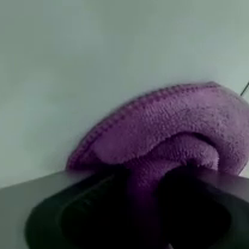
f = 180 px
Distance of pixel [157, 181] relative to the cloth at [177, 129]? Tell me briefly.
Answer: roughly 30 mm
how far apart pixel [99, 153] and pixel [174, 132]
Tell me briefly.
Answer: Close to 42 mm.
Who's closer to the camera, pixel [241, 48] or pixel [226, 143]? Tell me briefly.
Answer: That would be pixel [241, 48].
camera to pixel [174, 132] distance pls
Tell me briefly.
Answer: Estimated at 96 mm.
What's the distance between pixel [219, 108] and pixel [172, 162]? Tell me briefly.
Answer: 41 mm
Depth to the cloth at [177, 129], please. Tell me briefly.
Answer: That's 96 mm.
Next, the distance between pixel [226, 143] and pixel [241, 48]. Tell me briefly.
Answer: Just about 57 mm.
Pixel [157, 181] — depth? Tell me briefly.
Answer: I'd estimate 99 mm.
